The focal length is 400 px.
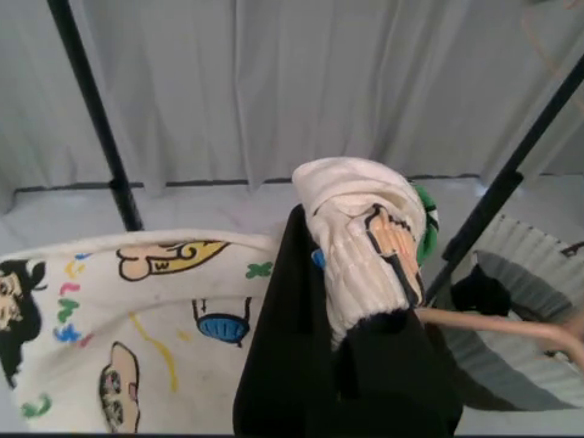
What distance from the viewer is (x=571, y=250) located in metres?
1.009

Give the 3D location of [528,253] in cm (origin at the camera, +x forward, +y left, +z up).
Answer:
(110.4, -65.9, -9.7)

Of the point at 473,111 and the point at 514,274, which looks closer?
the point at 514,274

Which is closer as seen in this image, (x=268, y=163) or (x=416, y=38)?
(x=416, y=38)

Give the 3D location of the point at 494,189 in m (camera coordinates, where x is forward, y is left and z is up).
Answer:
(0.768, -0.392, 0.057)

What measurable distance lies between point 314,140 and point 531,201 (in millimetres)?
1021

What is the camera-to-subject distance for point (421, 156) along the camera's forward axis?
1660 mm

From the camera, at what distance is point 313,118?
4.920ft

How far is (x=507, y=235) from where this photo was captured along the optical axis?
43.55 inches

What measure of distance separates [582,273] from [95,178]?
162.6cm

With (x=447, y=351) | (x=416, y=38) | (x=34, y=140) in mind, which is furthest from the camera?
(x=34, y=140)

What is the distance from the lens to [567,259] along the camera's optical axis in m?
1.028

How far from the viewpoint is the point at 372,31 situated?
4.113ft

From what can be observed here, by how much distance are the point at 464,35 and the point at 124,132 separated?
113.4cm

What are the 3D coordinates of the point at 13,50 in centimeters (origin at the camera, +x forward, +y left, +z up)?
(112.5, 80.1, 48.6)

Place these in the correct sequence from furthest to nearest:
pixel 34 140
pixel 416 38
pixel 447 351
pixel 34 140, pixel 416 38, pixel 447 351

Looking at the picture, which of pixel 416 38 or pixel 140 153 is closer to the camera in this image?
pixel 416 38

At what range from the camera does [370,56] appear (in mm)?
1317

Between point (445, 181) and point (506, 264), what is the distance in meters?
0.687

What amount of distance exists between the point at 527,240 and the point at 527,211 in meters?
0.761

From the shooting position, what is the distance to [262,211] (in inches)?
62.00

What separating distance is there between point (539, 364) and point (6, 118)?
1.681 meters

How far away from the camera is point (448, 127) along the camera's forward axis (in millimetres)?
1551
